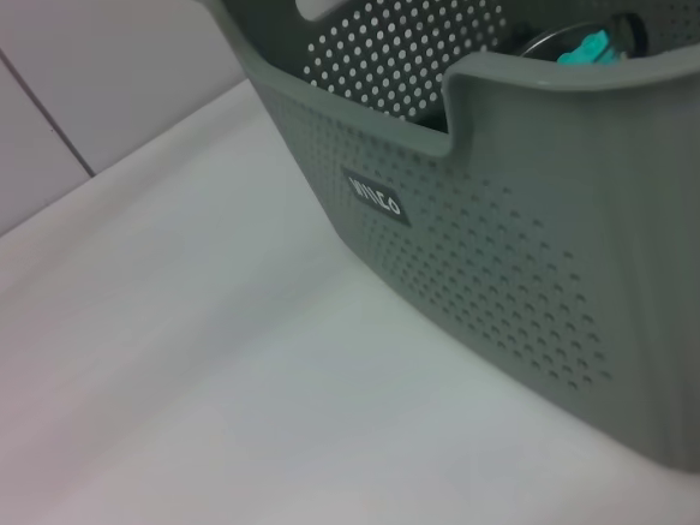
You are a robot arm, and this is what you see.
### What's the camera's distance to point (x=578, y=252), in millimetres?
about 230 millimetres

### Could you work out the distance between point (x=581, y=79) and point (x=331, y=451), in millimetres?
about 260 millimetres

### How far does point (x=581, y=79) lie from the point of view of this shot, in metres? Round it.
about 0.17 metres

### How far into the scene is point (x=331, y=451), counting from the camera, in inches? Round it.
about 15 inches

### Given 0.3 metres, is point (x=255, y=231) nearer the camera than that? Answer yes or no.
no

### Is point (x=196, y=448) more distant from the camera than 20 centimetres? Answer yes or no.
yes

